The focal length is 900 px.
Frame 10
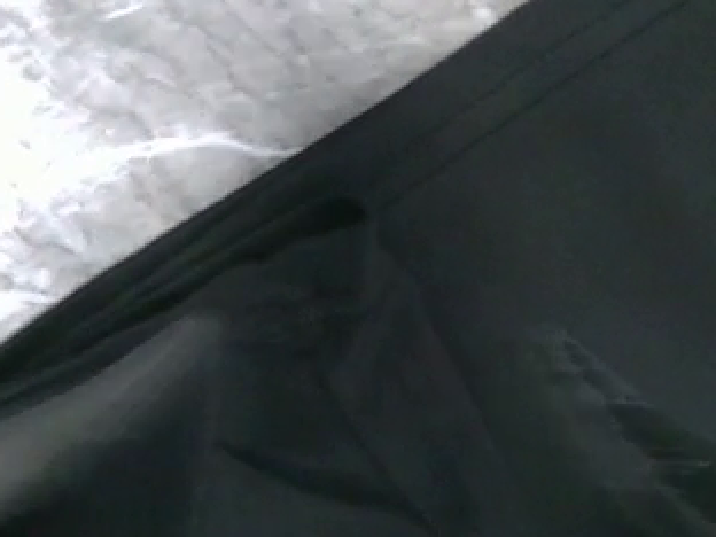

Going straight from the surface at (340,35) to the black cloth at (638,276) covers 8.8cm.
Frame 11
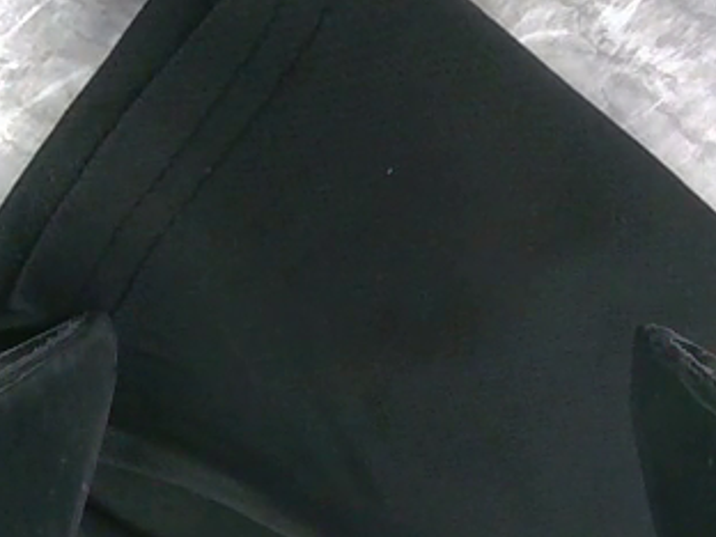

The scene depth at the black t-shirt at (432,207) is 15.8cm.
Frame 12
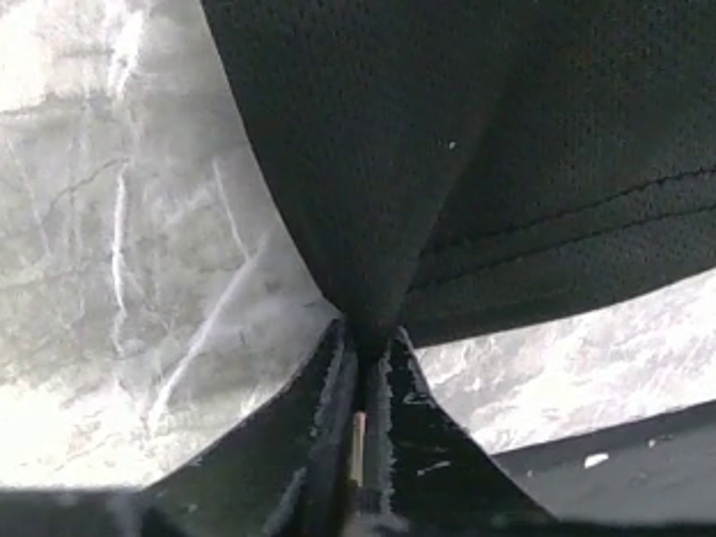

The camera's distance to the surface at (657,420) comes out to 19.2cm.
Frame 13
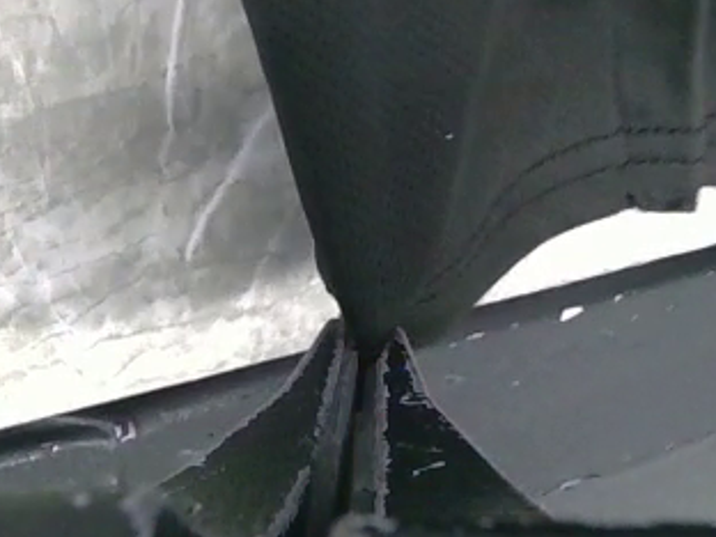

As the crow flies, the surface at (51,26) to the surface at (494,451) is 14.9cm.
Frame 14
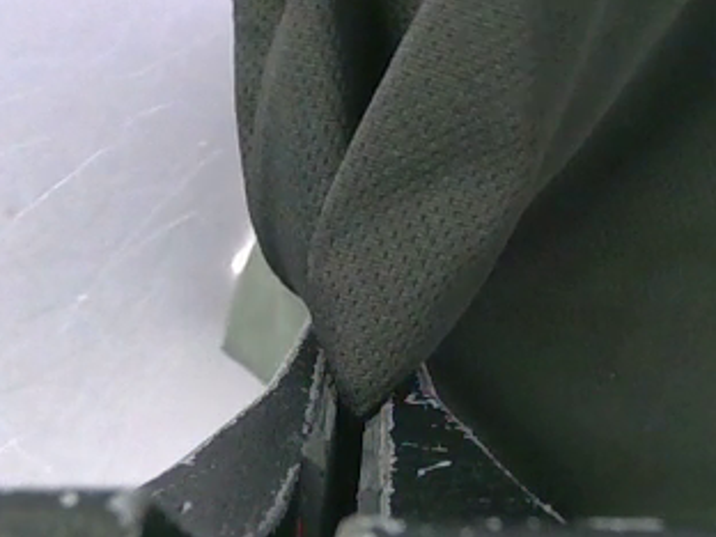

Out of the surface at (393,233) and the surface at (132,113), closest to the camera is the surface at (393,233).
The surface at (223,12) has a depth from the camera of 39.0cm.
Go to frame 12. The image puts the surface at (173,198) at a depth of 12.8cm.
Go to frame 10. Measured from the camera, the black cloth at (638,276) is 20.4cm away.
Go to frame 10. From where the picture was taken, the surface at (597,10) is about 18.1cm away.
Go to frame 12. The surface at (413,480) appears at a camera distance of 8.3cm.
